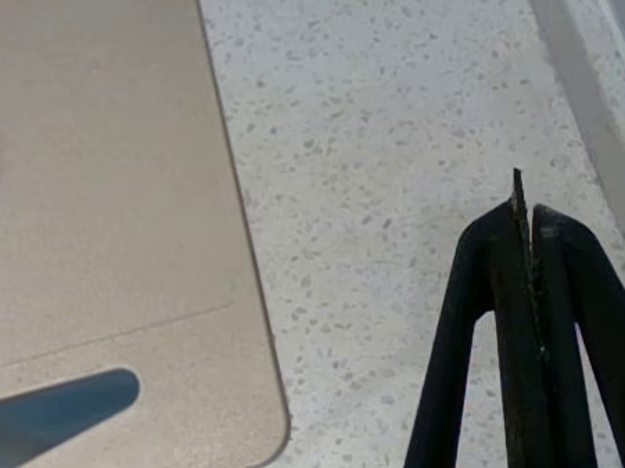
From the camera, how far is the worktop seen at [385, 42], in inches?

14.0 in.

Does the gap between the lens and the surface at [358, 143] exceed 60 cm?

No.

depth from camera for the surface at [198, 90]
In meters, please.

0.354 m.

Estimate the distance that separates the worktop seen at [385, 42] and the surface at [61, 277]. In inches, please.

6.0 in.

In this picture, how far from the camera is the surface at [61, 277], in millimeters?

336 mm.

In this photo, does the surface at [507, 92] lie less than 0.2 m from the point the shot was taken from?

No.

